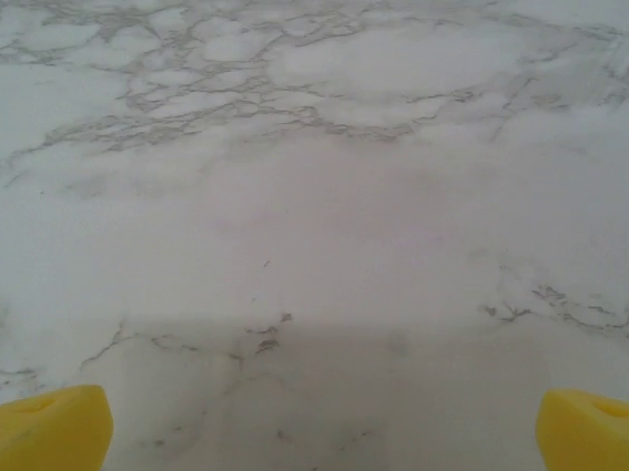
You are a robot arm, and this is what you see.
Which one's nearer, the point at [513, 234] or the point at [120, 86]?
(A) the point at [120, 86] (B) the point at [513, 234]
B
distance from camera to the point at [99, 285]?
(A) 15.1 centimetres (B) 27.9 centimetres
A
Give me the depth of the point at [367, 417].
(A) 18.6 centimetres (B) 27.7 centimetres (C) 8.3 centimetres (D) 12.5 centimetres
D
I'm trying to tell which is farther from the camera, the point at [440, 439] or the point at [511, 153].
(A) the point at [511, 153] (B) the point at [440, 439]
A
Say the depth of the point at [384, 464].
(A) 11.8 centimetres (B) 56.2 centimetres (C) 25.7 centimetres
A
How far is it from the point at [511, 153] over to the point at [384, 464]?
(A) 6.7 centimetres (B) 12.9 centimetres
B
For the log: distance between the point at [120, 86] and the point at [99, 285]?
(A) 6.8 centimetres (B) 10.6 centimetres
B
